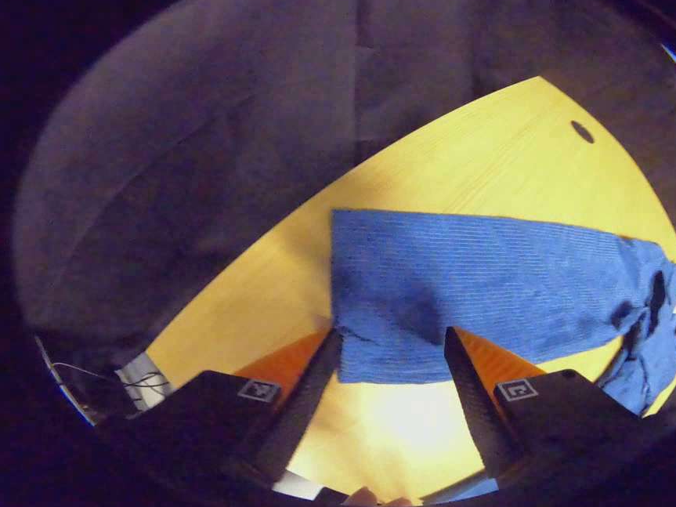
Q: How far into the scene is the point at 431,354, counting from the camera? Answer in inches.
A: 6.8 inches
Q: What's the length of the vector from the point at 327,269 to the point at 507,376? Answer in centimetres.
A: 16.0 centimetres
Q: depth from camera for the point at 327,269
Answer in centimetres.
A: 20.8 centimetres
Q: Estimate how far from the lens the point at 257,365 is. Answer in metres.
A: 0.109 metres
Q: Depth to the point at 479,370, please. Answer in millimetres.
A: 89 millimetres
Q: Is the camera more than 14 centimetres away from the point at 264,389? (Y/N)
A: N
